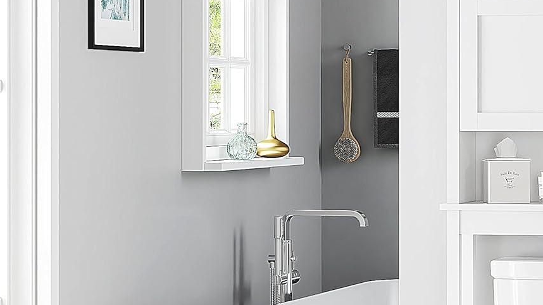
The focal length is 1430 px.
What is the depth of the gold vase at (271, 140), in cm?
529.3
